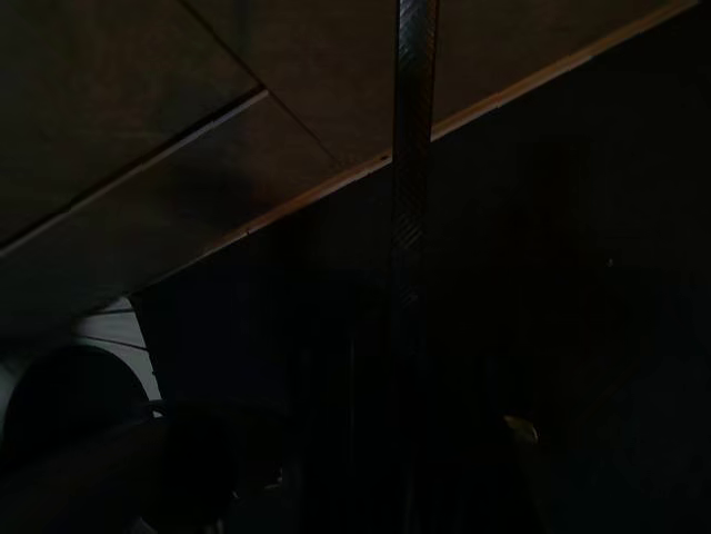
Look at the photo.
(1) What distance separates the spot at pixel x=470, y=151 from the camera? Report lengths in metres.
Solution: 0.658 metres
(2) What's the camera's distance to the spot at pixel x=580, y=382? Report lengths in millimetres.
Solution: 592 millimetres
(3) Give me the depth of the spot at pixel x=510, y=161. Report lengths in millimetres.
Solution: 641 millimetres
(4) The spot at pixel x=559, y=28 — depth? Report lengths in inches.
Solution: 19.5 inches
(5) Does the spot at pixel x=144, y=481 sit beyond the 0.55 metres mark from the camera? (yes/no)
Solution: No
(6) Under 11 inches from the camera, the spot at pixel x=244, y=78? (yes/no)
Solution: No
